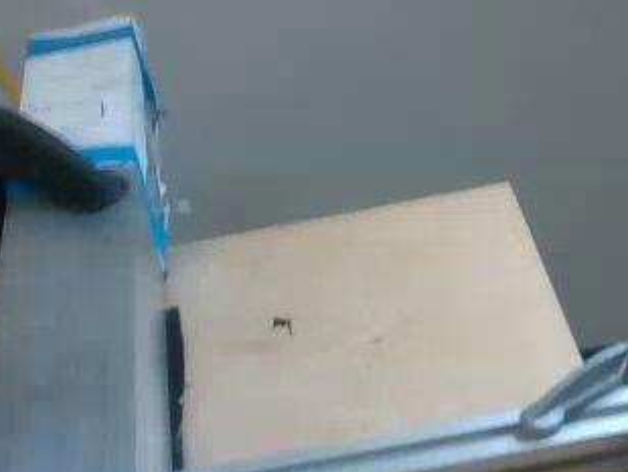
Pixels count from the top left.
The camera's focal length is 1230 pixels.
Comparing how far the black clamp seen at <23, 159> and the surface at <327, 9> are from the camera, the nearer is the black clamp seen at <23, 159>.
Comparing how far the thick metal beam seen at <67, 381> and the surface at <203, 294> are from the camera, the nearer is the thick metal beam seen at <67, 381>.
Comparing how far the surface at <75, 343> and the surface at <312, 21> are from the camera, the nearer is the surface at <75, 343>.
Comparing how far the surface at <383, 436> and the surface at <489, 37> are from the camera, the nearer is the surface at <383, 436>.
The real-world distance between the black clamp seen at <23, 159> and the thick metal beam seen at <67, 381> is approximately 0.182 m.
